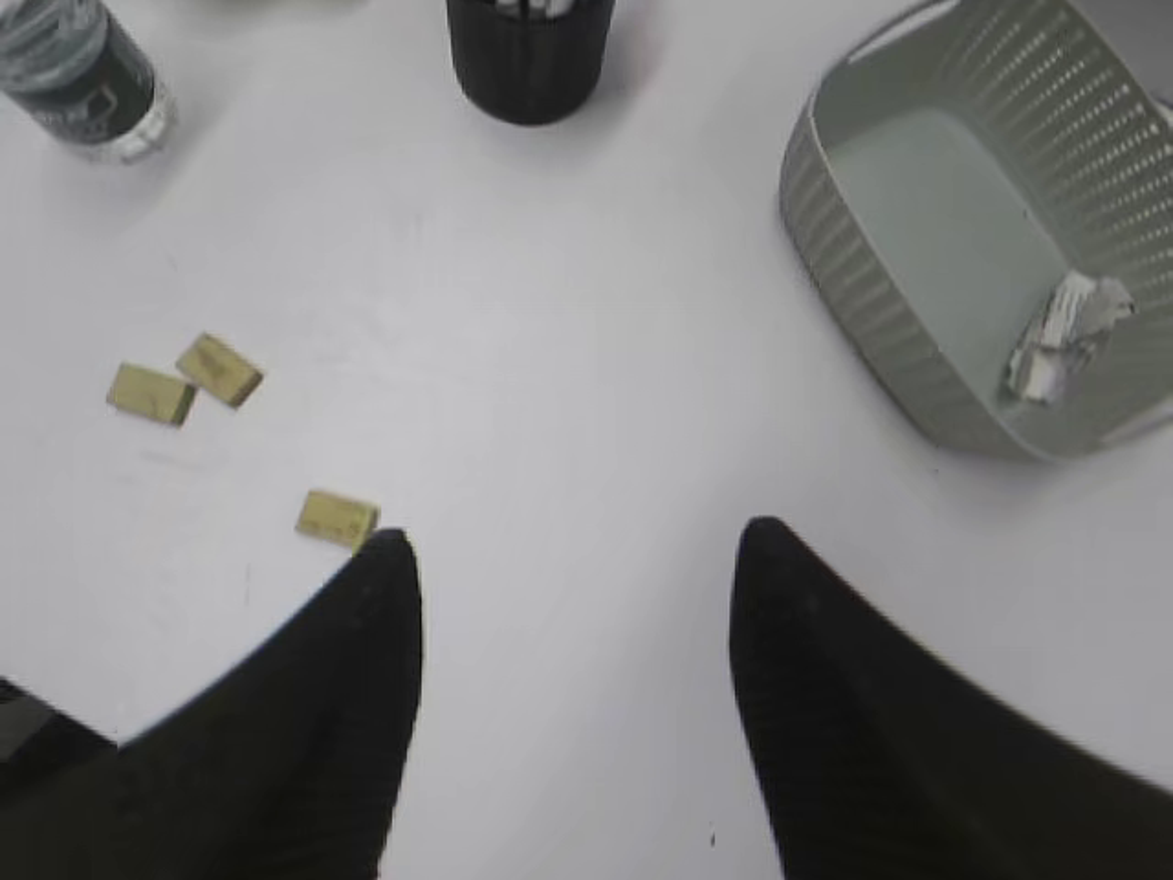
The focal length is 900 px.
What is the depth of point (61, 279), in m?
0.435
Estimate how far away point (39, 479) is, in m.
0.424
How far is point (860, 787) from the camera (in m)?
0.076
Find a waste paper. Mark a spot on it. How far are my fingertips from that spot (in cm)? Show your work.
Where the fingertips would meet: at (581, 595), depth ~ 12.1 cm
Waste paper: at (1063, 334), depth ~ 45.2 cm
Forward = object depth - fingertip depth = 45.2 - 12.1 = 33.1 cm
Right of the fingertips ~ 23.7 cm
Down from the fingertips ~ -6.2 cm
Total distance = sqrt(forward**2 + right**2 + down**2) = sqrt(33.1**2 + 23.7**2 + (-6.2)**2) = 41.2 cm
